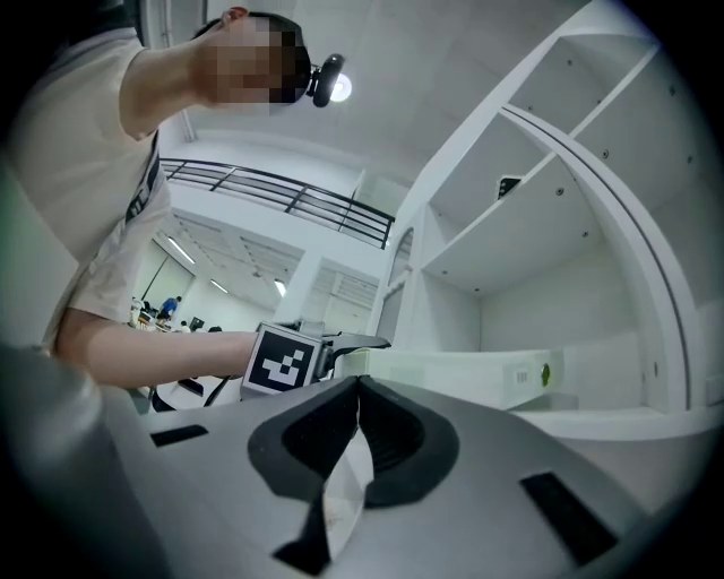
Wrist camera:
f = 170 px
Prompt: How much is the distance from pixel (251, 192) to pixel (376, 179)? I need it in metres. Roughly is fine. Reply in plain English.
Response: Pixel (251, 192) and pixel (376, 179) sit about 2.5 m from each other.

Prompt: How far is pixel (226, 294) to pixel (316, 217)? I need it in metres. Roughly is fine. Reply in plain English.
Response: From pixel (226, 294) to pixel (316, 217) it is 4.4 m.

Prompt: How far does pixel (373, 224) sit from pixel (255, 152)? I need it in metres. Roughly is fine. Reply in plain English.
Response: The distance from pixel (255, 152) to pixel (373, 224) is 3.3 m.

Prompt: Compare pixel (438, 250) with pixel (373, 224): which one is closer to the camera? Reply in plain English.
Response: When pixel (438, 250) and pixel (373, 224) are compared by distance to the camera, the closer is pixel (438, 250).

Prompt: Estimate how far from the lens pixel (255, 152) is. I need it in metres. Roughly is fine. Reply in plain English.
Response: The distance between the lens and pixel (255, 152) is 2.8 m.

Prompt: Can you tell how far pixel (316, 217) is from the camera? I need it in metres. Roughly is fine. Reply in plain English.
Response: Pixel (316, 217) lies at roughly 2.4 m from the camera.

